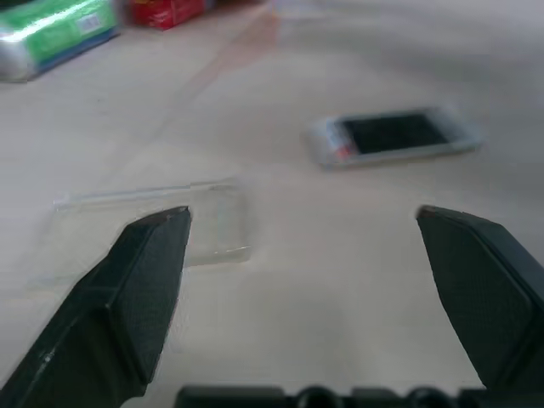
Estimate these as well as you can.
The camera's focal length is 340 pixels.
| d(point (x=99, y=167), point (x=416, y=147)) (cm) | 22.7 |
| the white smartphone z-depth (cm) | 25.5 |
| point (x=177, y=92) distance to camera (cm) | 30.7 |
